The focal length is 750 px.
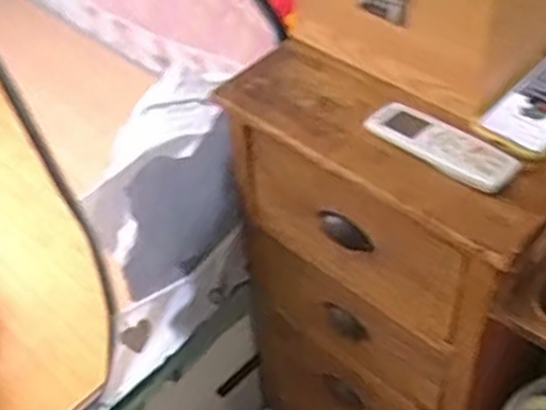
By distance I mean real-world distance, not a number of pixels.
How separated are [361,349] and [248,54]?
522mm

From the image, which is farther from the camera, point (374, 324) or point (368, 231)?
point (374, 324)

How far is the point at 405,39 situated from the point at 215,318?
50.7 cm

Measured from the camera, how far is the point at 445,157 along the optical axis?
73.1cm

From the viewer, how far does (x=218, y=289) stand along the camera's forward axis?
1038mm

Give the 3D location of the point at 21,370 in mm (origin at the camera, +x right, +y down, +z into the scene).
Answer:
(-363, 239, 1081)

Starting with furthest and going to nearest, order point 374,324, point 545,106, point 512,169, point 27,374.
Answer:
point 27,374 > point 374,324 > point 545,106 > point 512,169

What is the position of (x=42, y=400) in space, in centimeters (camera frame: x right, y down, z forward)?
(-32.1, 27.2, 104.4)

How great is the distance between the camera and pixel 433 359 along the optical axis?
0.895 metres

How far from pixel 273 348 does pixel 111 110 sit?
0.629 meters

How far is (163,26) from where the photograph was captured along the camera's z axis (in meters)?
1.370

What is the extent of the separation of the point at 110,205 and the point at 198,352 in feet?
0.873

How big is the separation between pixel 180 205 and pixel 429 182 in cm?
37.8

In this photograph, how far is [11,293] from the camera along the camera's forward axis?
1168 mm

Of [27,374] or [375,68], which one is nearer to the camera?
[375,68]

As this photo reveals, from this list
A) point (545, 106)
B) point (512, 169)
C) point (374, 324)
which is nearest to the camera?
point (512, 169)

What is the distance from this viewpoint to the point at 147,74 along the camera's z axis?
1544 millimetres

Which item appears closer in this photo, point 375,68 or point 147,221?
point 375,68

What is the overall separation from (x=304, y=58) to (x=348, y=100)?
90 millimetres

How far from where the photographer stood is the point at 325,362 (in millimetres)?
1112

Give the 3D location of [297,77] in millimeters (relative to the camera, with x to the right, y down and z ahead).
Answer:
(29, -149, 872)

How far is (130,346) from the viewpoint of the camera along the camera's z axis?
0.995 meters

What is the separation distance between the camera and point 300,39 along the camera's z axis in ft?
3.146
